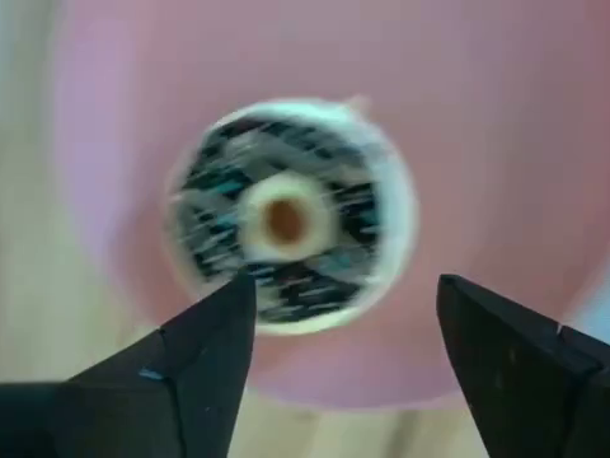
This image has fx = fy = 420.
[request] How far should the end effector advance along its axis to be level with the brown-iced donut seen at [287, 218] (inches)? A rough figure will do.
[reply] Approx. 2 inches.
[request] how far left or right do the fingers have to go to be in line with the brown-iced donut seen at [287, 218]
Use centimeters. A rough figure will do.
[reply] 2 centimeters left.
